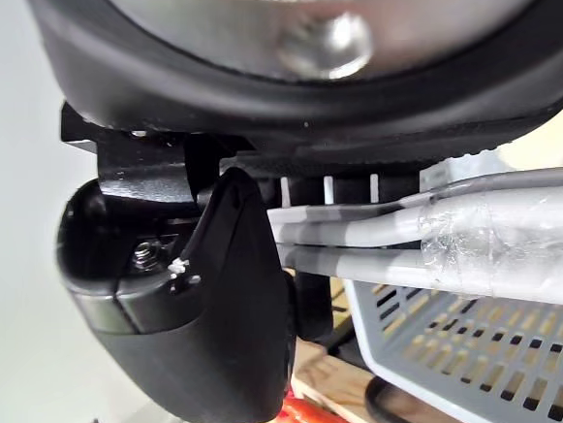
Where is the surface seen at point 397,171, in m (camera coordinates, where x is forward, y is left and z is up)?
(0.092, -0.038, 0.013)

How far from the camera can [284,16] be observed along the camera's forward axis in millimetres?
39

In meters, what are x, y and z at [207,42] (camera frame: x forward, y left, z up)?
(0.042, 0.010, 0.024)

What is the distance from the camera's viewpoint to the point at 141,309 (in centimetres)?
5.0

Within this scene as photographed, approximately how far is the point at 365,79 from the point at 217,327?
0.055 metres

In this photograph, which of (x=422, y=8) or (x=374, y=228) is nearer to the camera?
(x=422, y=8)

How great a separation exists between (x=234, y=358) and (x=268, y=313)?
0.013 metres

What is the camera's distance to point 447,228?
0.218ft

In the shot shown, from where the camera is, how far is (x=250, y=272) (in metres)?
0.068

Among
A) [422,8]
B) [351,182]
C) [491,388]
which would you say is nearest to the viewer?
[422,8]

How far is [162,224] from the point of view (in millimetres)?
64

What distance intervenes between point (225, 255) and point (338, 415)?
0.394 meters

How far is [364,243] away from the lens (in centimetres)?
8.2

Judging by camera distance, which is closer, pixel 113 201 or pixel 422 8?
pixel 422 8

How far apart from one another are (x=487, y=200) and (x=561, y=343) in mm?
218

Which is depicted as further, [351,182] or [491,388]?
[491,388]

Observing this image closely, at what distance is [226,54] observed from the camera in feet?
0.141

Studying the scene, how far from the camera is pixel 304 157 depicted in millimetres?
70

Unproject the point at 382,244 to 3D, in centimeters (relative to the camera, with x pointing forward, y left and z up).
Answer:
(7.9, -2.8, -0.9)

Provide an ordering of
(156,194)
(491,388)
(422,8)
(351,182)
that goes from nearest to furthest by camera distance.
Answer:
(422,8) < (156,194) < (351,182) < (491,388)

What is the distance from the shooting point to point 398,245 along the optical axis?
80 mm

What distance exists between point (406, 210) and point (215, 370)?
60 mm

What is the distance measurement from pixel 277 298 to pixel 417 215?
0.043 meters
